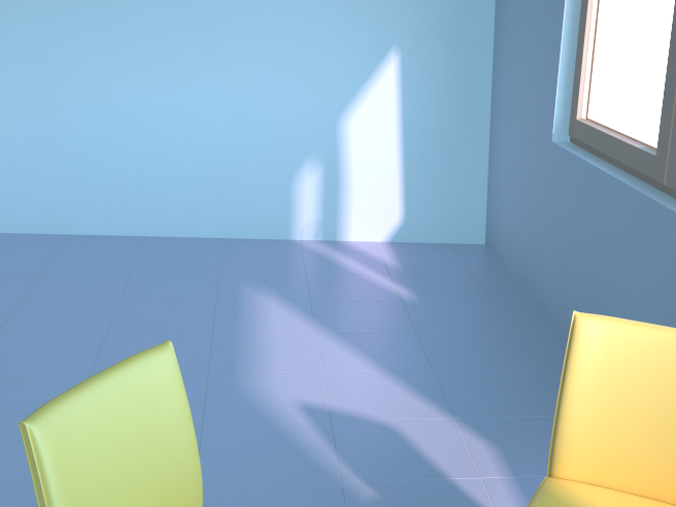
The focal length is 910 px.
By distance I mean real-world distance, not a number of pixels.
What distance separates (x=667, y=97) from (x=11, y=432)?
220 centimetres

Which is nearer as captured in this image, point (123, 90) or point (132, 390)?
point (132, 390)

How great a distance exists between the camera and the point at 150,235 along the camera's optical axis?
4.69 metres

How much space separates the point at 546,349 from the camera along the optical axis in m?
3.43

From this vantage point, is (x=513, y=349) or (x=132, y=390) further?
(x=513, y=349)

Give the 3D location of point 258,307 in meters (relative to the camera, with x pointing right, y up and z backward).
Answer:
(-0.32, -0.22, -3.76)

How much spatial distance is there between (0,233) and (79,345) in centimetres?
157

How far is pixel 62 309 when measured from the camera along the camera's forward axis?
12.1 ft

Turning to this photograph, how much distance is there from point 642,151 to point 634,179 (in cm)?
11

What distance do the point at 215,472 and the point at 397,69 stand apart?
103 inches

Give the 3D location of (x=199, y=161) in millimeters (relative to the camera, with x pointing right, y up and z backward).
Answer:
(-690, 462, -4581)

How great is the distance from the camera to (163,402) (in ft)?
5.17

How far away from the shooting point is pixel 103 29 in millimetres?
4408

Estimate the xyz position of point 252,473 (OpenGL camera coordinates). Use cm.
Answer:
(-23, -60, -255)

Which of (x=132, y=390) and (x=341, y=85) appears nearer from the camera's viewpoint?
(x=132, y=390)

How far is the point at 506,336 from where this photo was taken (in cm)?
355

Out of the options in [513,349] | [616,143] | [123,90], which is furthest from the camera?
[123,90]

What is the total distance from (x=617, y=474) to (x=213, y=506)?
1.07 m

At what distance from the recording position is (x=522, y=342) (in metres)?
3.49

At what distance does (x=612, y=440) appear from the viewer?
179cm

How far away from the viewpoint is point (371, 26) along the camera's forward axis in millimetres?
4520

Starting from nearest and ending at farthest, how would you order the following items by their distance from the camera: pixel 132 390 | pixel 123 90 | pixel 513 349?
1. pixel 132 390
2. pixel 513 349
3. pixel 123 90

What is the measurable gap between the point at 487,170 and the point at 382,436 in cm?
226
